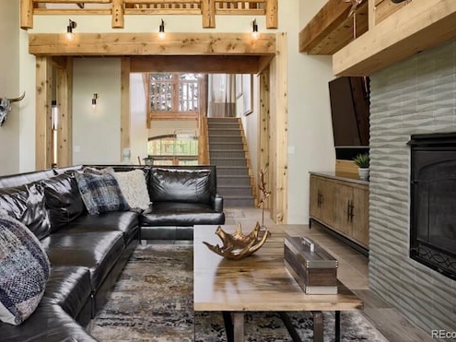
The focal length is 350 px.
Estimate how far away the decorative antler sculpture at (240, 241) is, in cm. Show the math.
Endpoints: (202, 242), (268, 237)
Actual span: about 38.7 cm
Apparent span = sqrt((268 - 202)^2 + (242 - 237)^2) = 66 px
Distance from the camera = focal length * actual span / apparent span = 350 * 38.7 / 66 = 205.2 cm
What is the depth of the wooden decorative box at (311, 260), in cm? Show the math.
Endpoints: (308, 237), (308, 294)
Actual span: about 25.2 cm
Apparent span = 294 - 237 = 57 px
Distance from the camera = focal length * actual span / apparent span = 350 * 25.2 / 57 = 154.7 cm
